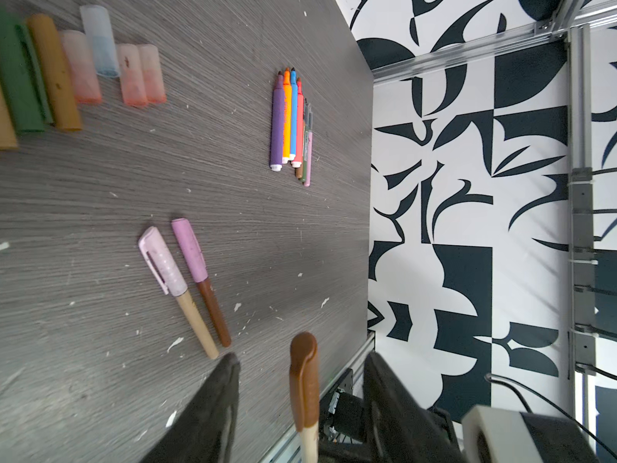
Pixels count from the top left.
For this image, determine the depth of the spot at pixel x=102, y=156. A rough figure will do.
about 17 cm
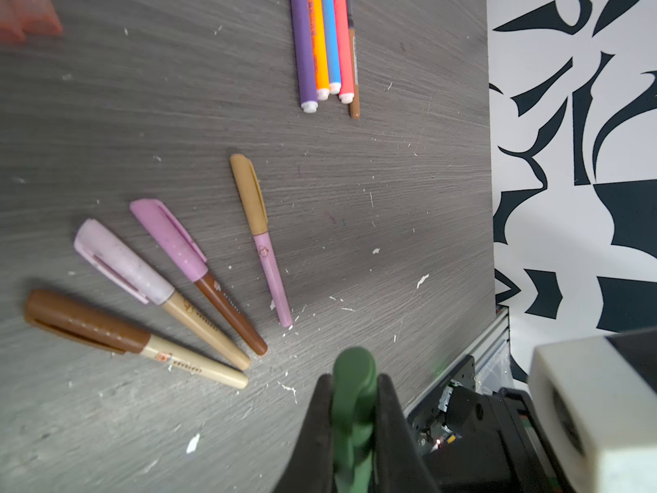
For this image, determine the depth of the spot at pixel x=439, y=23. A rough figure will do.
about 40 cm
